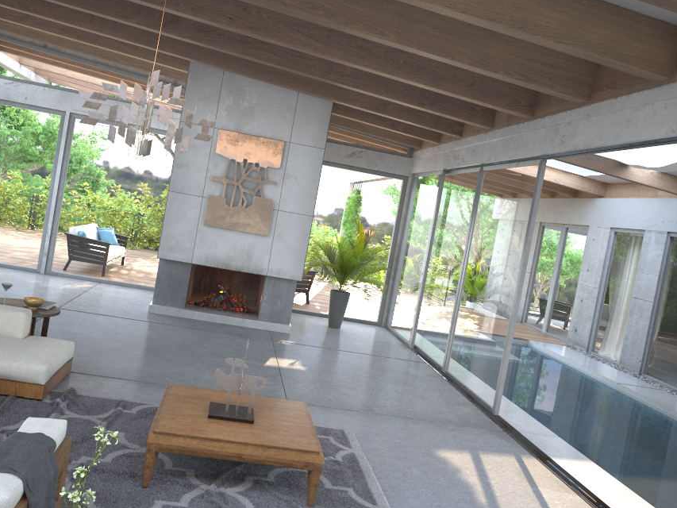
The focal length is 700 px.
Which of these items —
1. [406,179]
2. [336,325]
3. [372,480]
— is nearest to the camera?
[372,480]

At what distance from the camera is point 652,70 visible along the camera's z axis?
495cm

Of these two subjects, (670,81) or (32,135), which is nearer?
(670,81)

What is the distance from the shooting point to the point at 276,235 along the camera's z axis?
392 inches

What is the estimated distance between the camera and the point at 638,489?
19.7 feet

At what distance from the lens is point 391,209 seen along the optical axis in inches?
487

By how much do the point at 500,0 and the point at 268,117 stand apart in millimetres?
5486

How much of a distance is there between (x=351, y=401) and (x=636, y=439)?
3.28 meters

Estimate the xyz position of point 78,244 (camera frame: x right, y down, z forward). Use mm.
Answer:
(-4317, -152, 11664)

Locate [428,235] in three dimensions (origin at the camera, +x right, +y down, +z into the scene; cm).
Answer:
(137, -29, 1076)

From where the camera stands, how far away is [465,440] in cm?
633

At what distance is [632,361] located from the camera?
1221cm

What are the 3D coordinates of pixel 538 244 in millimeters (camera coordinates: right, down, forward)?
(4776, -238, 16817)

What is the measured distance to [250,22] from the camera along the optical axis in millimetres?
6818

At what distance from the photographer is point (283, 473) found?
474 centimetres

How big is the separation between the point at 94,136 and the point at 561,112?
787 cm

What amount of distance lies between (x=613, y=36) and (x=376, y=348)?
6129 millimetres

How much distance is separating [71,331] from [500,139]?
17.5 feet

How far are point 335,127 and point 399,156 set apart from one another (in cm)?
123

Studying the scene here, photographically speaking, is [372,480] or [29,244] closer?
[372,480]

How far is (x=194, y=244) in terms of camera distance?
982cm

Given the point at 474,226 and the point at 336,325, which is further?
the point at 336,325

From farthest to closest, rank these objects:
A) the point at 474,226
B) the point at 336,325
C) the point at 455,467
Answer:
the point at 336,325 > the point at 474,226 > the point at 455,467
